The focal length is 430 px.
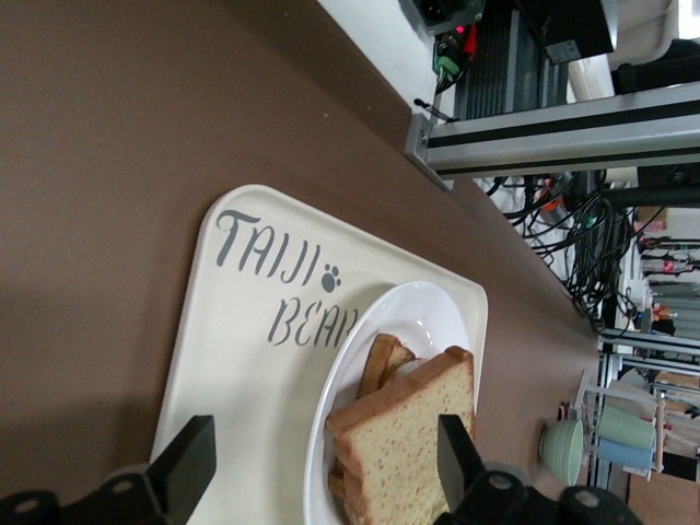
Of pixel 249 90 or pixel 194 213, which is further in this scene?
pixel 249 90

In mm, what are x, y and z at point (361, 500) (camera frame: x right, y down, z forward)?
(5, 148, 266)

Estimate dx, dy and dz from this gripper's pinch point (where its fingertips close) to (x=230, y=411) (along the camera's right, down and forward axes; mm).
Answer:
(-58, 17, 68)

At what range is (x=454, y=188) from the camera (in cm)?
44.0

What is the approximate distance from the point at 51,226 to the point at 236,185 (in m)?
0.091

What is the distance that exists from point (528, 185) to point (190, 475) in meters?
0.574

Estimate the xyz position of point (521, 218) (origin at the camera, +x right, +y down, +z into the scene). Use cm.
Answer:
(23.7, -7.0, 59.8)

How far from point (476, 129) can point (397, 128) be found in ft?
0.214

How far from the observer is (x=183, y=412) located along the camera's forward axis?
0.689 feet

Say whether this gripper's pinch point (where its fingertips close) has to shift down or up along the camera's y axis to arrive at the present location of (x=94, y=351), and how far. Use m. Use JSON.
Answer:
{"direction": "up", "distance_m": 0.026}

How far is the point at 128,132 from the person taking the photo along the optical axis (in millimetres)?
185

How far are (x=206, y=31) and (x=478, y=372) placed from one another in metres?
0.430

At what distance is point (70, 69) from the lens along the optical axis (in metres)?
0.167

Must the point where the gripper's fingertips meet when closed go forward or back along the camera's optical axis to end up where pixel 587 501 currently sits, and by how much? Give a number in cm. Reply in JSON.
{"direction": "back", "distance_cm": 6.9}

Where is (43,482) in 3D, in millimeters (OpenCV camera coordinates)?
(-123, 85, 167)

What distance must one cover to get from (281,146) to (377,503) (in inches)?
9.26

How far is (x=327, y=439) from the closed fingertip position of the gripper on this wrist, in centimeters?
13.8

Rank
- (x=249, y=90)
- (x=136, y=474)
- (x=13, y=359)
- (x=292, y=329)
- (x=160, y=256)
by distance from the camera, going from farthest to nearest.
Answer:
1. (x=292, y=329)
2. (x=249, y=90)
3. (x=160, y=256)
4. (x=13, y=359)
5. (x=136, y=474)

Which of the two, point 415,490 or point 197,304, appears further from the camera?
point 415,490

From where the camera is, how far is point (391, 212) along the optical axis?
13.84 inches

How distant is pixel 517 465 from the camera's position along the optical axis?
0.666m

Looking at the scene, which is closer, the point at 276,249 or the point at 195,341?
the point at 195,341

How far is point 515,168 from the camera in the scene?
347mm

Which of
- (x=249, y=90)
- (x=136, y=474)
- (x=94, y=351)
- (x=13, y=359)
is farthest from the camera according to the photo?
(x=249, y=90)

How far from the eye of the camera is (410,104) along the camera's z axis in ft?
1.221

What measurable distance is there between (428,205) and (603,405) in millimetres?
890

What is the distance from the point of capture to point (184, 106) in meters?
0.205
